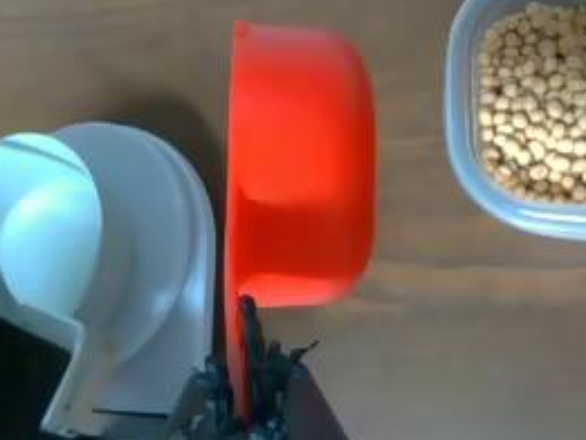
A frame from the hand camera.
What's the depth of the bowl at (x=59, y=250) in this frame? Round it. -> Approximately 40cm
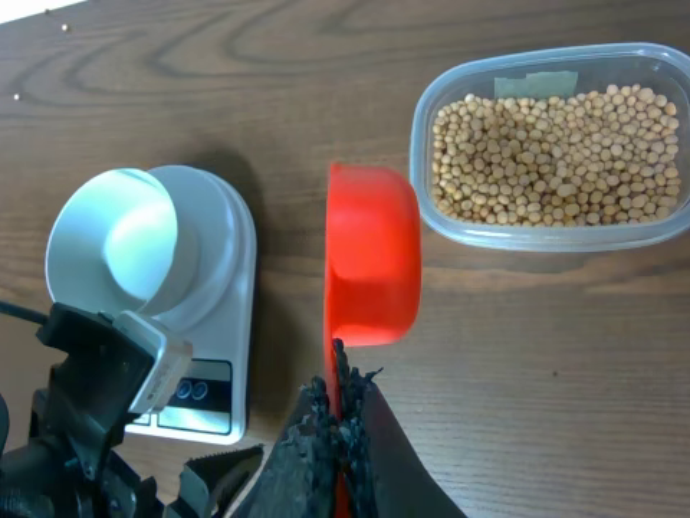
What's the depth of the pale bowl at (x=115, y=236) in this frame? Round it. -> Approximately 38cm
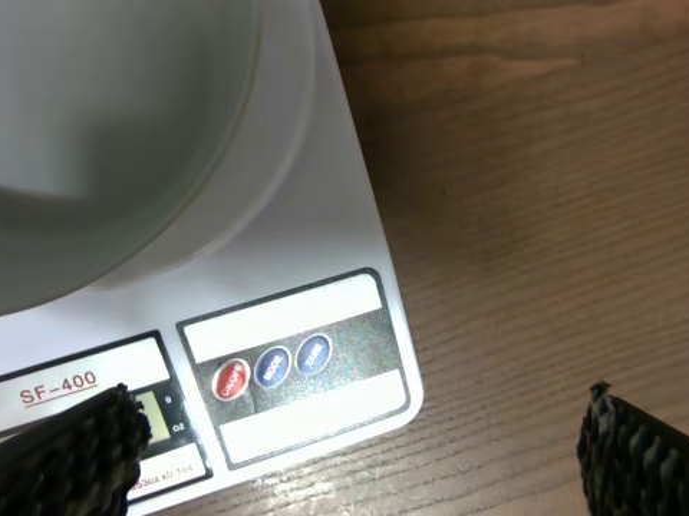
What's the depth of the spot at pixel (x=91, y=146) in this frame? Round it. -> Approximately 13cm
